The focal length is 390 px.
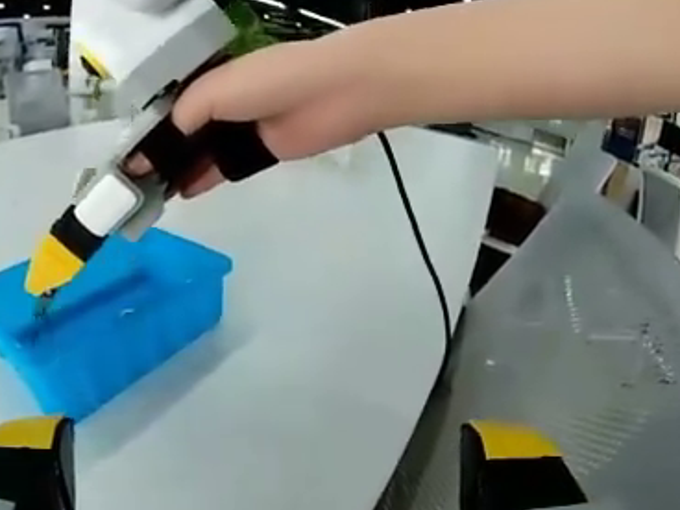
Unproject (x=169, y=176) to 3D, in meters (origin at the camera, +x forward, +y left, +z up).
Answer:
(0.180, 0.086, 0.040)

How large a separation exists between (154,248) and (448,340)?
269mm

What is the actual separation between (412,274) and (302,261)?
0.399 ft

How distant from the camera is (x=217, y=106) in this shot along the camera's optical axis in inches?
6.37

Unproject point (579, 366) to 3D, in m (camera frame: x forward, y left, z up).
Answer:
(0.191, -0.143, -0.065)

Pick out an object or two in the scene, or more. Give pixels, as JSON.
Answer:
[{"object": "mesh office chair", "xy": [601, 346]}, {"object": "blue rectangular container", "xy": [104, 318]}]

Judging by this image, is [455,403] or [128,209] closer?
[128,209]

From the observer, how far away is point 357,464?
20.3cm

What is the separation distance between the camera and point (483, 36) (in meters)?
0.135

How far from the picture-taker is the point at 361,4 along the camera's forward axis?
5.823 ft

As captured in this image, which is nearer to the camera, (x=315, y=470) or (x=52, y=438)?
(x=52, y=438)

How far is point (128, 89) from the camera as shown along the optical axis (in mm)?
148

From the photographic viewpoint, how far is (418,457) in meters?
0.241

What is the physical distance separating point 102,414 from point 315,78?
0.726 ft

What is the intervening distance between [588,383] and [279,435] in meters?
0.179

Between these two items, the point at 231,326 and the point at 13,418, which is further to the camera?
the point at 231,326

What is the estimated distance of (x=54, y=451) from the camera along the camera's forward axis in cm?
6.8

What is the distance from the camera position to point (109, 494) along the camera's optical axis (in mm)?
147
